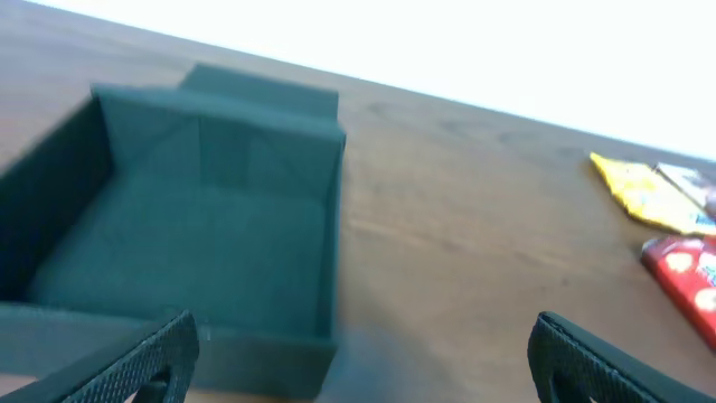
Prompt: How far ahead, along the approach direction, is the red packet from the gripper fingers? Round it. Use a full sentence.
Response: Along where the gripper points, the separation between its tips and the red packet is 24 centimetres.

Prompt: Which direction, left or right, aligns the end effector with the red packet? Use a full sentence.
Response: With respect to the fingers, the red packet is located on the right.

